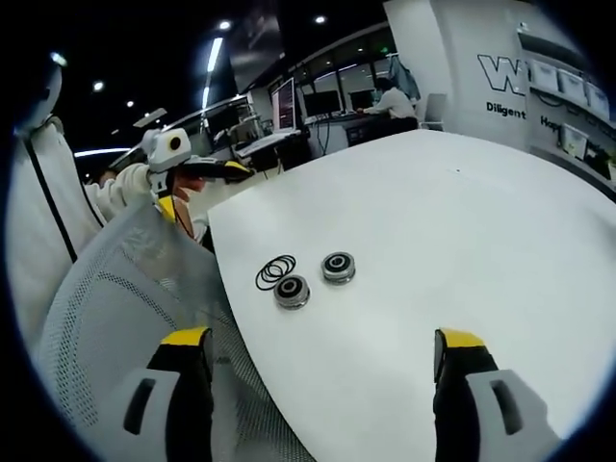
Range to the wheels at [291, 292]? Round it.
I'd estimate 9in.
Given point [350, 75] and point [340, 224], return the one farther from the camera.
Point [350, 75] is the farther one.
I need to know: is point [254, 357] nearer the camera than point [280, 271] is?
yes
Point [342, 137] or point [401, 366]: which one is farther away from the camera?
I'd go with point [342, 137].
